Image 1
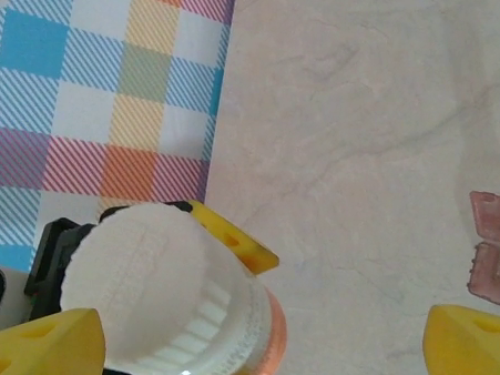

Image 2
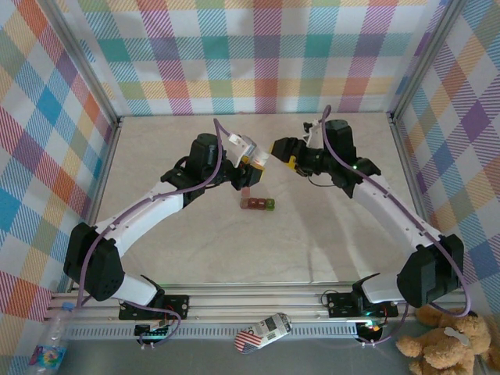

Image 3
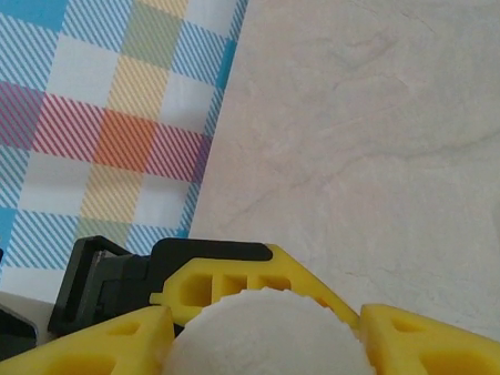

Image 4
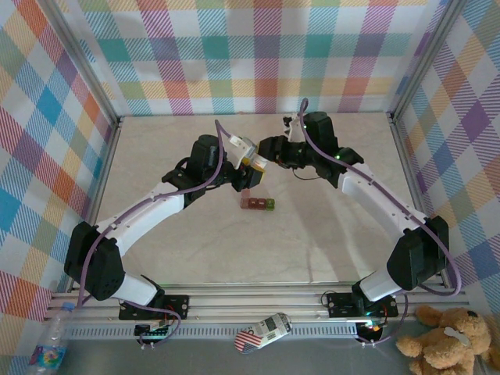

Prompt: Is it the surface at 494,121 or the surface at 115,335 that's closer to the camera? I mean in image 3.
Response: Of the surface at 494,121 and the surface at 115,335, the lower depth value goes to the surface at 115,335.

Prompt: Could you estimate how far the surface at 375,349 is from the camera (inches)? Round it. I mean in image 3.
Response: In camera coordinates, the surface at 375,349 has a depth of 3 inches.

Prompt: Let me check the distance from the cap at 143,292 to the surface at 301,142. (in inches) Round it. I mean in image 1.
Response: The straight-line distance between the cap at 143,292 and the surface at 301,142 is 18 inches.

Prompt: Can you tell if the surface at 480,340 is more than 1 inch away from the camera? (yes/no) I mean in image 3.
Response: Yes

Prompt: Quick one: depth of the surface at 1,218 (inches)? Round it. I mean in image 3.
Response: The camera sees the surface at 1,218 at a depth of 25 inches.

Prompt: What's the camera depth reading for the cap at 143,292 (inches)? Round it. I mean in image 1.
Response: The z-distance from the camera to the cap at 143,292 is 4 inches.

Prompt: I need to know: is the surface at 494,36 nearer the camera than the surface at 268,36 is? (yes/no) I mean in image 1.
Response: Yes

